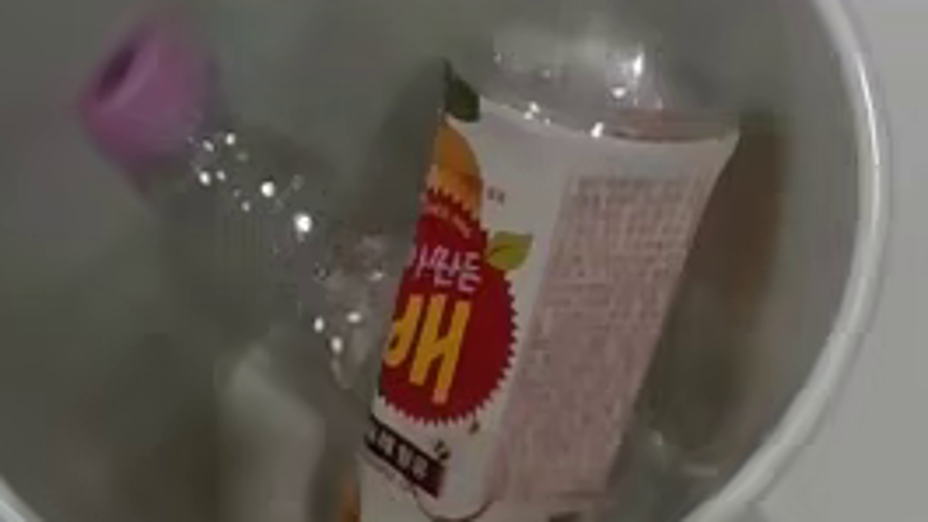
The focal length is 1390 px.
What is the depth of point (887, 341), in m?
0.483
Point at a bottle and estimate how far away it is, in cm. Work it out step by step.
Location: (569, 180)
Edge pixels: (436, 141), (693, 233)
Apparent size = √((693 − 436)² + (233 − 141)²) = 273 px
Physical size ≈ 6.0 cm
Distance from the camera = focal length × physical size / apparent size = 1390 × 6.0 / 273 = 30.5 cm
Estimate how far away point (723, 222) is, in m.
0.323
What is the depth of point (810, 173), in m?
0.287
